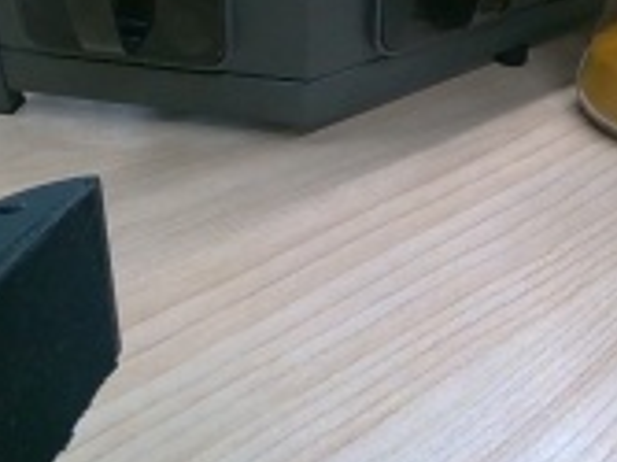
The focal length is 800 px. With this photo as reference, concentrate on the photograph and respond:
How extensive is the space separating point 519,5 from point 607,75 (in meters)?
0.069

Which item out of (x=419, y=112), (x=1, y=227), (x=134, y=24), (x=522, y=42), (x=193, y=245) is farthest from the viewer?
(x=522, y=42)

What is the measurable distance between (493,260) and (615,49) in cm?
11.6

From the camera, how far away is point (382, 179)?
1.037 feet

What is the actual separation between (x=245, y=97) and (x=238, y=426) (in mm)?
151

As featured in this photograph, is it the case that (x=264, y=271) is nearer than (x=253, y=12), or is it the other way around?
(x=264, y=271)

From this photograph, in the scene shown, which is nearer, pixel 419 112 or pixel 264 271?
pixel 264 271

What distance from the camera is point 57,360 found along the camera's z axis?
0.278ft

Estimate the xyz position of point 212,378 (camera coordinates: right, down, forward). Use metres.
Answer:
(-0.027, 0.042, 0.242)

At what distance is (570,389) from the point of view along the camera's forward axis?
0.237 metres

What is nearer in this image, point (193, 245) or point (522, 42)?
point (193, 245)

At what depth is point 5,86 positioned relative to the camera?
347 mm

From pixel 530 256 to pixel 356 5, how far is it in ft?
0.396

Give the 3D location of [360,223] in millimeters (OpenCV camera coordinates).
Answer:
(20, -3, 295)

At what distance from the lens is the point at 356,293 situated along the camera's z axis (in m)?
0.267

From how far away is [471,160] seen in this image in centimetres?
32.5

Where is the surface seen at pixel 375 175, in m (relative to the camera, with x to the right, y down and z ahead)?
(0.027, -0.022, 0.317)

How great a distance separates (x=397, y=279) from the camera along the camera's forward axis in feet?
0.893

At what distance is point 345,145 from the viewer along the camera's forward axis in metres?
0.332

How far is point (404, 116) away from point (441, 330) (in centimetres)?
12.7

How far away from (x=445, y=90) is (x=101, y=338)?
0.298m

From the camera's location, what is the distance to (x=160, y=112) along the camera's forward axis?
0.351 meters

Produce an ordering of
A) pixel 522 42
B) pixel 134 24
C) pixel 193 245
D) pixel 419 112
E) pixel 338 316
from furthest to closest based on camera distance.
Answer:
pixel 522 42 > pixel 419 112 > pixel 134 24 > pixel 193 245 > pixel 338 316
